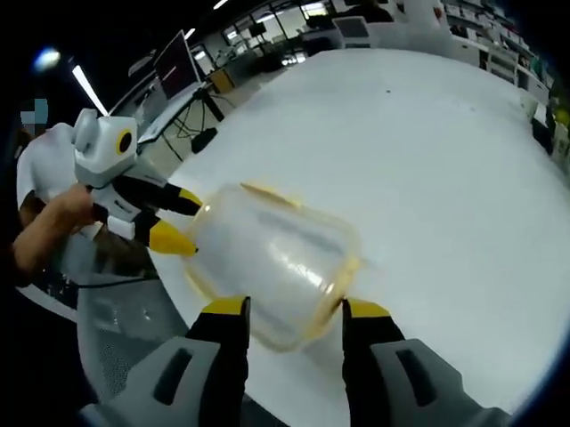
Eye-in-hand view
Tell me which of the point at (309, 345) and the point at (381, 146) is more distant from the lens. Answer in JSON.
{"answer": "point at (381, 146)"}
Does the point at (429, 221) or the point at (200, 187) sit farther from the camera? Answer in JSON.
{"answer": "point at (200, 187)"}
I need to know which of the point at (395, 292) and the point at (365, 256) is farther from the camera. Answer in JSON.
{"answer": "point at (365, 256)"}
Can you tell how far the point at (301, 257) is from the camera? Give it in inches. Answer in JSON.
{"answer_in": 7.3}
